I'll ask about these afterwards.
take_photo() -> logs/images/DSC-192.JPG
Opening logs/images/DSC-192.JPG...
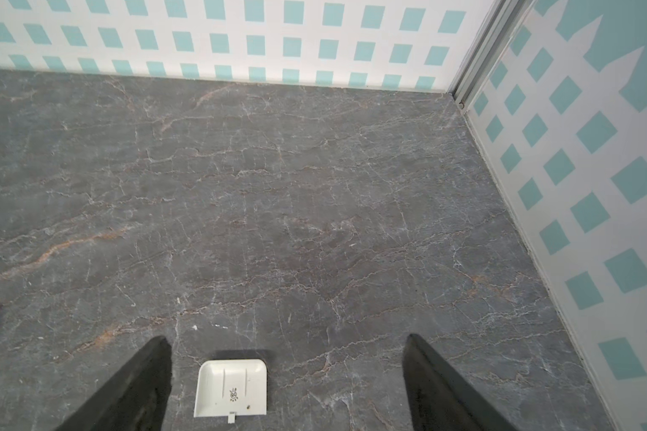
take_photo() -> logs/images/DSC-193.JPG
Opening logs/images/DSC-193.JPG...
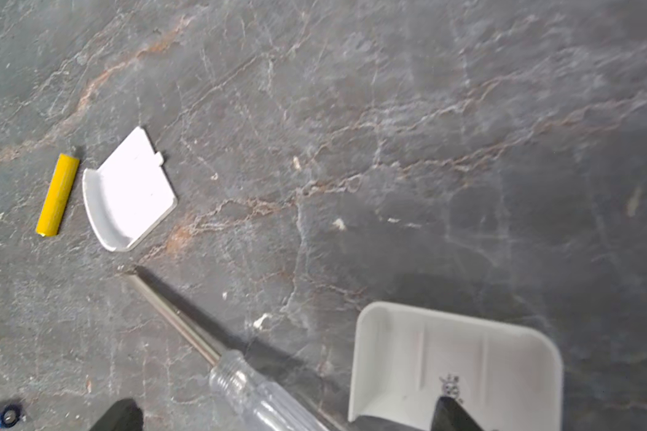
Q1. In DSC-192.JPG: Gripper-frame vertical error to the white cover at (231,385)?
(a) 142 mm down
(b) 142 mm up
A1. a

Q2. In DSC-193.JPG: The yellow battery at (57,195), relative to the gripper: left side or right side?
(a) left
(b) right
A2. a

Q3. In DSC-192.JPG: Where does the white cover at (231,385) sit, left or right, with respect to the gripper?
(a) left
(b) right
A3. a

